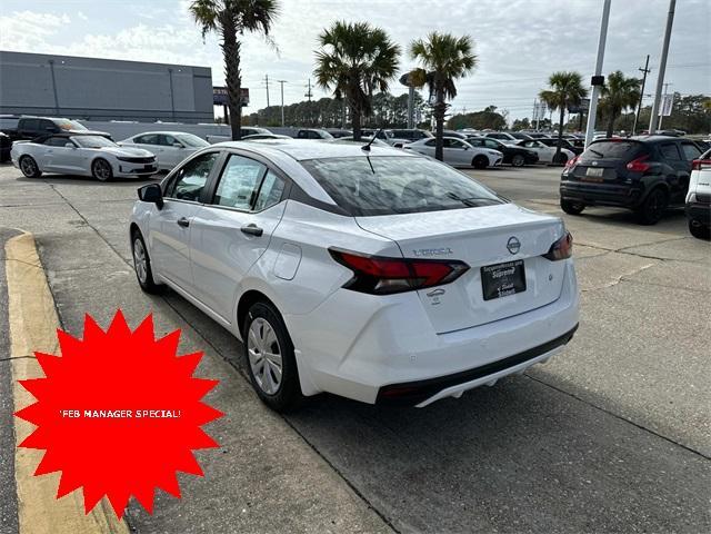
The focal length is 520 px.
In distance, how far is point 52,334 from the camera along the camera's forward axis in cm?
404

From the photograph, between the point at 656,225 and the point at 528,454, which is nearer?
the point at 528,454

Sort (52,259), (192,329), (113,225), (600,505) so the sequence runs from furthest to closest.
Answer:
(113,225) > (52,259) > (192,329) > (600,505)

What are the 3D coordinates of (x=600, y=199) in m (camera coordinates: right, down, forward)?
(4.50, -1.23, 9.52)

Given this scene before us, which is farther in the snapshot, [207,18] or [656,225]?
[207,18]

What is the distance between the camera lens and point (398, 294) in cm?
234

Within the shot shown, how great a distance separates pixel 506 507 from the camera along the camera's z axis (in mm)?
2312

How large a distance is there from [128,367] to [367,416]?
1636mm

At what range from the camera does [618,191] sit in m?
9.27

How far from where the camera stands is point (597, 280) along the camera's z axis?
5.88 m

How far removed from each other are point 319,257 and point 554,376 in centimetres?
201

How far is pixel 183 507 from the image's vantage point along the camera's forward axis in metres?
2.30

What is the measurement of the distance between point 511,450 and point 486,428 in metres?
0.22

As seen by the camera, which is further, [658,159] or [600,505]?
[658,159]

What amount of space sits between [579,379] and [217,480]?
2428 millimetres

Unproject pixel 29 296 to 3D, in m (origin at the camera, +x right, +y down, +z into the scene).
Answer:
(-3.02, 0.27, 4.81)

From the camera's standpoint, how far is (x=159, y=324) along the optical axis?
173 inches

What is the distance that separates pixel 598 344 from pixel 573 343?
0.19m

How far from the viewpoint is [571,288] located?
10.00 ft

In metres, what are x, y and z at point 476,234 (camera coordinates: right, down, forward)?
(0.59, -0.16, 2.55)

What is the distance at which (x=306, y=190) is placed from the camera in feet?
9.59

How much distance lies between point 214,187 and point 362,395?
6.60ft

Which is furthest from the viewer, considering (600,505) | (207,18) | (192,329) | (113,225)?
(207,18)
